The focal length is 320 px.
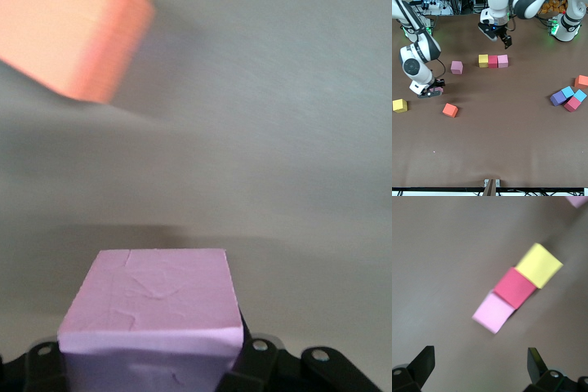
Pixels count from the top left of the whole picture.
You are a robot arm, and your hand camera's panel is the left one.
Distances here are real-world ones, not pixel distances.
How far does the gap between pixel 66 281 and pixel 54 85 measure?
14.1cm

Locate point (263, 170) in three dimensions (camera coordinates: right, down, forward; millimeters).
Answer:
(43, -16, 203)

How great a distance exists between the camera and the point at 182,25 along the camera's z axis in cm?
18.0

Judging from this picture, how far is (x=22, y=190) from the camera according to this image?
7.86 inches

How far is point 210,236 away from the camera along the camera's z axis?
8.40 inches

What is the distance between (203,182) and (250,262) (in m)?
0.065

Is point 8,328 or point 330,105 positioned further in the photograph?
point 8,328

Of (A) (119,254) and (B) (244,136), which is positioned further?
(B) (244,136)

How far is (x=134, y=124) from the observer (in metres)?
0.193

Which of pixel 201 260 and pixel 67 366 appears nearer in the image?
pixel 67 366

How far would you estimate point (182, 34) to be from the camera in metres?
0.181

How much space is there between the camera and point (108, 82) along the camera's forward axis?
0.177 m

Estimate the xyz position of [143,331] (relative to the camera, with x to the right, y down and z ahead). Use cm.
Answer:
(-1.8, 4.6, 10.6)

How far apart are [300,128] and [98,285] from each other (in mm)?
148

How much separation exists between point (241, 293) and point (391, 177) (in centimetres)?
12.6

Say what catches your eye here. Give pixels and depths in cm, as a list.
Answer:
- pink cube (150, 314): 11.3 cm

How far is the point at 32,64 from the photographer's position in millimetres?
130

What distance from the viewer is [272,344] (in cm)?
11.6
